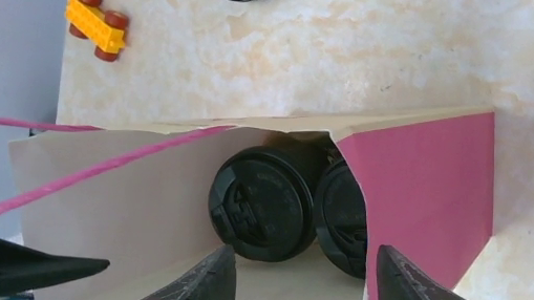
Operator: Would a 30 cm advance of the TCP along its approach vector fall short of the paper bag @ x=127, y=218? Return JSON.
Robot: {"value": false}
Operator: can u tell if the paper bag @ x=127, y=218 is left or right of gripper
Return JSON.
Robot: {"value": "left"}
